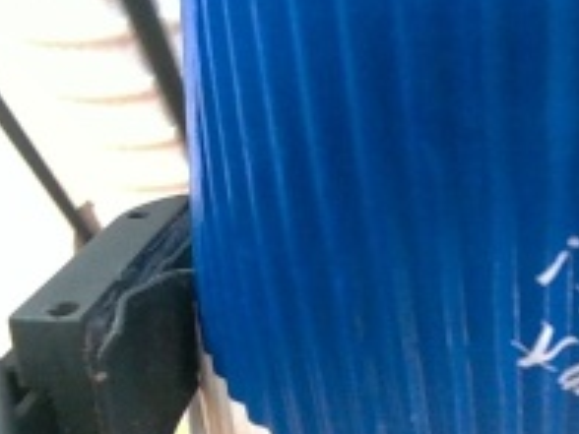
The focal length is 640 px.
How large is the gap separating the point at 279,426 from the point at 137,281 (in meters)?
0.03

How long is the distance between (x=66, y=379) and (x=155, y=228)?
0.083 ft

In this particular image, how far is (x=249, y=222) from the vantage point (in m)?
0.07

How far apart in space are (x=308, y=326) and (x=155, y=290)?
25 mm

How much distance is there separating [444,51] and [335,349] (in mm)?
32

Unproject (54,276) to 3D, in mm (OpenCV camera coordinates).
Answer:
(-28, 7, 84)

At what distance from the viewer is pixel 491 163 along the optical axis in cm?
5.4

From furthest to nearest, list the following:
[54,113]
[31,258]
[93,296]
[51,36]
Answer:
[31,258]
[54,113]
[51,36]
[93,296]

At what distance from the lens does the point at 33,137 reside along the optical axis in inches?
7.91

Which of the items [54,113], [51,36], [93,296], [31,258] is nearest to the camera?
[93,296]

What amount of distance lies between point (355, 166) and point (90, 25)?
0.11 m

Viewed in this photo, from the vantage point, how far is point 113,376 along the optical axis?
0.08m

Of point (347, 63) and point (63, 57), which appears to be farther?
point (63, 57)

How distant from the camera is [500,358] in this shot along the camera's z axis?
0.198 feet

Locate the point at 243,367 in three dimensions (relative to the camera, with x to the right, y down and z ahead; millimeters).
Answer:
(-5, 18, 76)

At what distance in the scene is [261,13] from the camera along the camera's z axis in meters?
0.06

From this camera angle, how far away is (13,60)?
0.17 m

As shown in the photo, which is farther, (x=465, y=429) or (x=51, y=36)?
(x=51, y=36)

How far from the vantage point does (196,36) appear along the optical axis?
6.8 cm

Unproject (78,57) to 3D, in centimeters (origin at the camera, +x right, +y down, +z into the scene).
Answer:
(-4.7, -3.6, 15.7)

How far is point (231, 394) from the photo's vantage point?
0.08 meters

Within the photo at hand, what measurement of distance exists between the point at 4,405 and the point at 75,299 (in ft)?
0.04
